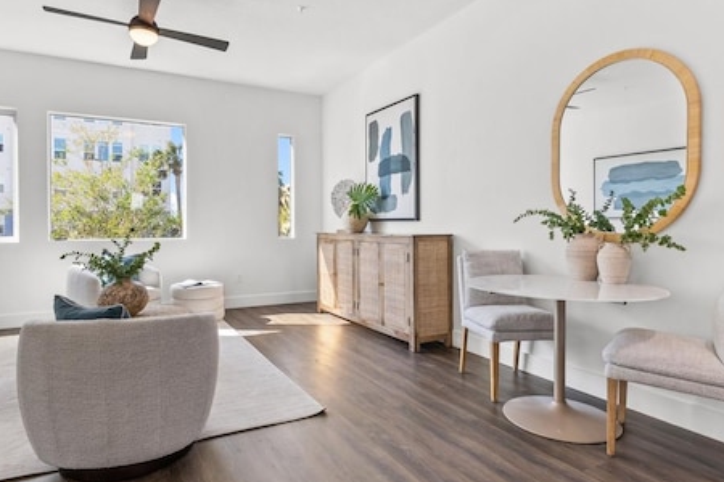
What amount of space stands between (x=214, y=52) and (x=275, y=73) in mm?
880

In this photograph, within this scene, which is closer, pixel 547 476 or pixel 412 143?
pixel 547 476

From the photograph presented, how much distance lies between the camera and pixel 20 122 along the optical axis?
14.7ft

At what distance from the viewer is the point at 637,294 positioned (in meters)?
2.17

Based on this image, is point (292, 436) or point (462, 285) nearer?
point (292, 436)

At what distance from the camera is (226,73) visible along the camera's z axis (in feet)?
17.2

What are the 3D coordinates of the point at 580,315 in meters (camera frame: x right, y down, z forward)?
(1.41, 0.48, 2.97)

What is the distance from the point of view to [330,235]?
512 centimetres

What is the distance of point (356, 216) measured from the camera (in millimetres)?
4950

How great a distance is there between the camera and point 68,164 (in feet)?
15.9

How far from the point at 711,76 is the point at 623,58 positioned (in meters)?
0.49

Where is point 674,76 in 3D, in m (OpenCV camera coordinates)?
(1.69, -0.90, 2.46)

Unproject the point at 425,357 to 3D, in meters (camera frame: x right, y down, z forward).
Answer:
(0.51, 0.95, 3.65)

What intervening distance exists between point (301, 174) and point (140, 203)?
6.96 ft

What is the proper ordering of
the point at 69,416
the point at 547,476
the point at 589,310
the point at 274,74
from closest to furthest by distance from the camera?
the point at 69,416 < the point at 547,476 < the point at 589,310 < the point at 274,74

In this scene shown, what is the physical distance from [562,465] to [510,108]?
2.45m

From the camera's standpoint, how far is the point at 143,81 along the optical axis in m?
5.11

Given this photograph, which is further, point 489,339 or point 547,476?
point 489,339

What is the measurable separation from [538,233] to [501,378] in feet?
3.46

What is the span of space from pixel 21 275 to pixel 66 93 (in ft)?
6.69

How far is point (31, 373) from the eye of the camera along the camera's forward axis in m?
1.60

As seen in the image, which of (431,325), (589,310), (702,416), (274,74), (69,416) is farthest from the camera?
(274,74)

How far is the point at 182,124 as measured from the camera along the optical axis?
17.5 ft
